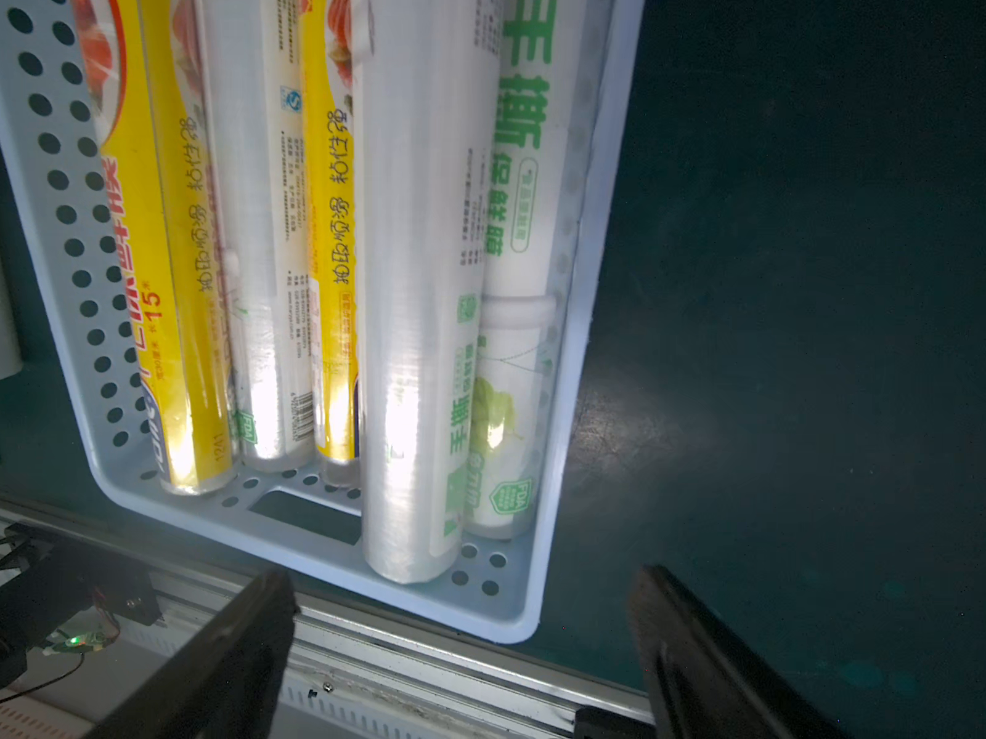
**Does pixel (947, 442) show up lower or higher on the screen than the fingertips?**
higher

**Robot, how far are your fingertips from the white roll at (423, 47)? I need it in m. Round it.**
0.14

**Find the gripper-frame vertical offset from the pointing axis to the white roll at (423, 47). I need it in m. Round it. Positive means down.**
-0.11

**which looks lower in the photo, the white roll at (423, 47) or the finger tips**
the finger tips

